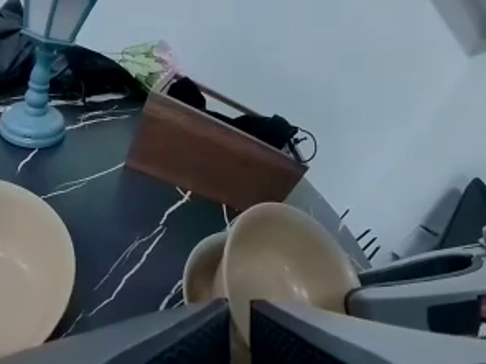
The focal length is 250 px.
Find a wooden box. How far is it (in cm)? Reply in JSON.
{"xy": [210, 145], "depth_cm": 26.5}
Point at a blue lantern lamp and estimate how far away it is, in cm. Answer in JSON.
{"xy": [43, 50], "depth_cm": 18.2}
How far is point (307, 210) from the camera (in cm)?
42.5
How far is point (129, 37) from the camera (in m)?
0.487
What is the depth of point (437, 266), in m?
0.145
